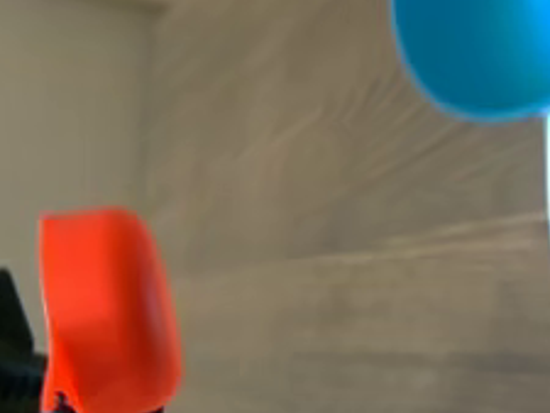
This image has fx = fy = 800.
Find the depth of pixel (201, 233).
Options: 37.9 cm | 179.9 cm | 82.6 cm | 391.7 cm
82.6 cm

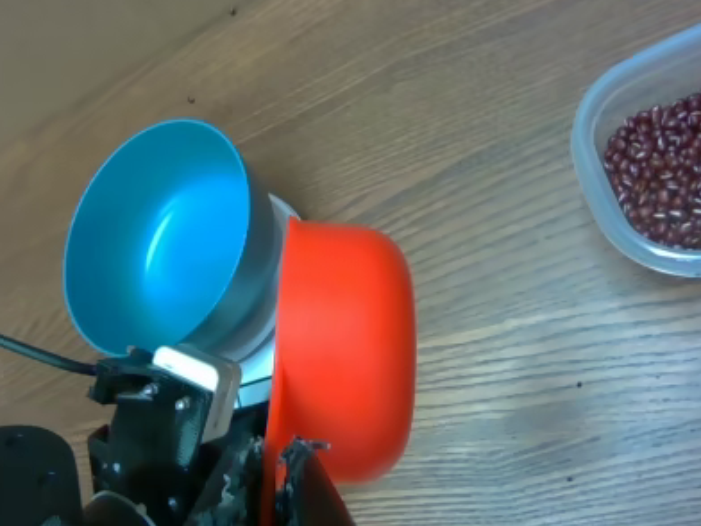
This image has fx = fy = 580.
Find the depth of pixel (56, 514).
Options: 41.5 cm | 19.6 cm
19.6 cm

